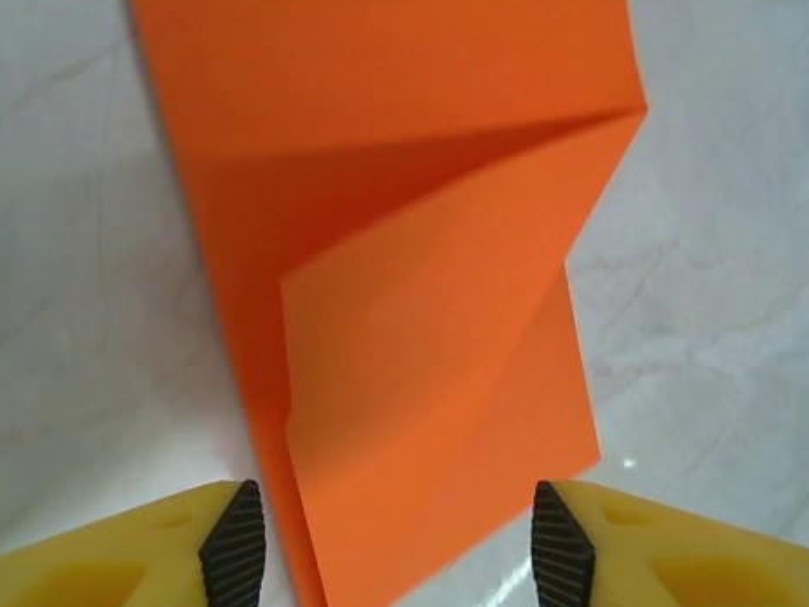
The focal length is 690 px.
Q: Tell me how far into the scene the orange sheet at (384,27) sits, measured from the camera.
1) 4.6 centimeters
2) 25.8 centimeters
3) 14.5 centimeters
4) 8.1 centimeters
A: 3
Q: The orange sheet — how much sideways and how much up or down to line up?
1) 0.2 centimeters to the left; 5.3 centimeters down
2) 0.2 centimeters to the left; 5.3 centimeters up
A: 2
